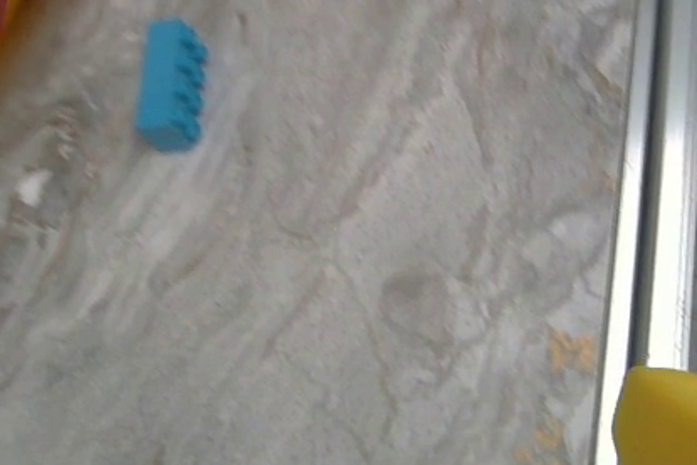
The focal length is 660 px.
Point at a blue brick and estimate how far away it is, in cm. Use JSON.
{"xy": [175, 56], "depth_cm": 33.8}
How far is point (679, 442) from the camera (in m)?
0.08
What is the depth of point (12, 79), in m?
0.41
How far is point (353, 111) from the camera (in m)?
0.33
